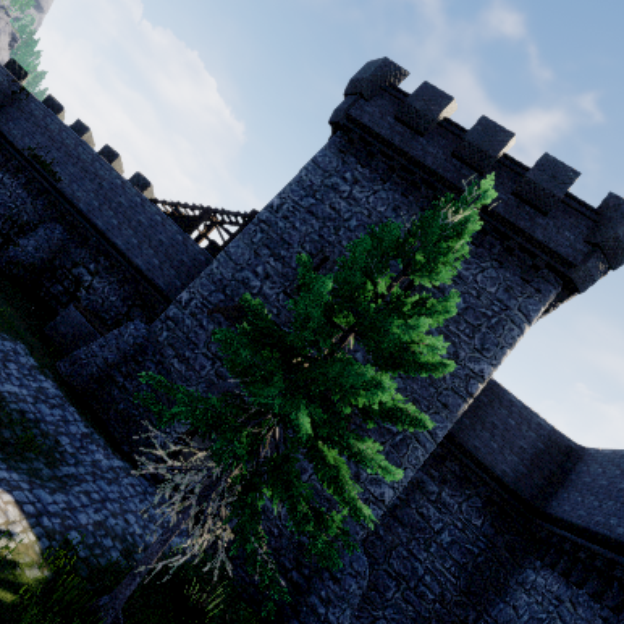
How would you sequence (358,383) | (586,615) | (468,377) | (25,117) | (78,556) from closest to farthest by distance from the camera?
1. (358,383)
2. (78,556)
3. (586,615)
4. (468,377)
5. (25,117)

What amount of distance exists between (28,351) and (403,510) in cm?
1378

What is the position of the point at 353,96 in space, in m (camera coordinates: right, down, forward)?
(1.65, -8.65, 19.69)

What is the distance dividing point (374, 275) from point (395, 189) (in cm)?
1026

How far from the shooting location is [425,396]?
57.2ft

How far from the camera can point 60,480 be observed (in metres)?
12.5

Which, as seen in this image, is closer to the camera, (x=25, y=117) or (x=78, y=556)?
(x=78, y=556)

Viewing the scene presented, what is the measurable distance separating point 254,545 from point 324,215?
12.7 metres

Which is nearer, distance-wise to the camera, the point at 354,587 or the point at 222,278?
the point at 354,587

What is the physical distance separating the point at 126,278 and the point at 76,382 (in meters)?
6.53

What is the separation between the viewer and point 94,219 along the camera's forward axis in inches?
923

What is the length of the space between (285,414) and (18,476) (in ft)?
21.9

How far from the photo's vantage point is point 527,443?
19.2 meters

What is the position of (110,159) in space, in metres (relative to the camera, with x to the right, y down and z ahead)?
(-11.99, -9.16, 29.04)

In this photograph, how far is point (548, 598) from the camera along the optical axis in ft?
49.7

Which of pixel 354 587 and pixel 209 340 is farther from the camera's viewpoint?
pixel 209 340

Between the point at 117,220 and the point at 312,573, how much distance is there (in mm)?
16361

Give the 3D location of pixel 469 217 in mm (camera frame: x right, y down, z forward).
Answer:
(3078, -1922, 10221)

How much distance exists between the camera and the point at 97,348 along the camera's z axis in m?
18.1

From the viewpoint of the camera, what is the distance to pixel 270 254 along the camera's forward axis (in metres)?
19.0

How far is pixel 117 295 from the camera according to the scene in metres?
23.0

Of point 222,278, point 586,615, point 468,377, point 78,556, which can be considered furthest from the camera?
point 222,278

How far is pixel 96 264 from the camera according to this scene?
76.9 feet
